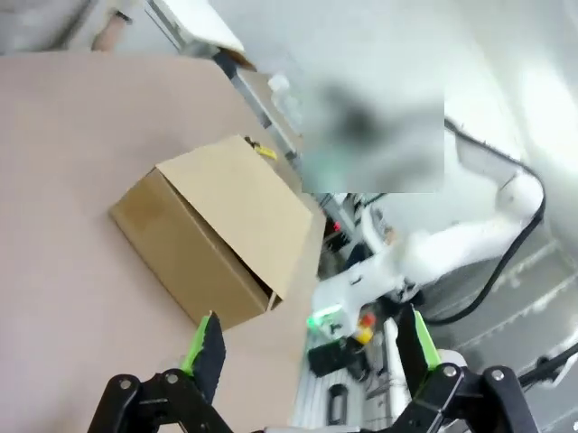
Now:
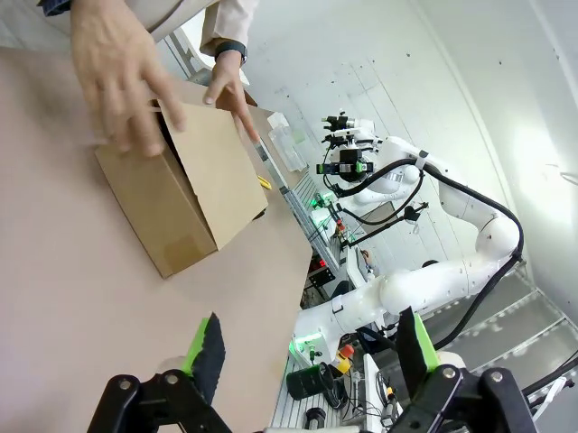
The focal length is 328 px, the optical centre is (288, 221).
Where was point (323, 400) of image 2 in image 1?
[347, 373]
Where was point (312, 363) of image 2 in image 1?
[333, 337]
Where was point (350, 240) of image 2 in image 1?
[364, 200]
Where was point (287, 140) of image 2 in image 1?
[291, 102]
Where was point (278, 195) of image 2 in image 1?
[284, 164]
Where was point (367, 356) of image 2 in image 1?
[387, 324]
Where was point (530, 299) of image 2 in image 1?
[548, 251]
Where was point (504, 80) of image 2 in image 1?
[509, 30]
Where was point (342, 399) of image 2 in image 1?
[366, 370]
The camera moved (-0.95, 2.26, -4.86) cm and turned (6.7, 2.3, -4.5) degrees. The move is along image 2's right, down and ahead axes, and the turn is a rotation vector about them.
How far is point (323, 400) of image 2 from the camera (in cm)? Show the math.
In image 1: (347, 373)
Lens distortion: too large to triangulate
Depth ≈ 88.5 cm
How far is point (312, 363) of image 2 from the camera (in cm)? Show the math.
In image 1: (333, 337)
Lens distortion: too large to triangulate
Depth ≈ 88.8 cm
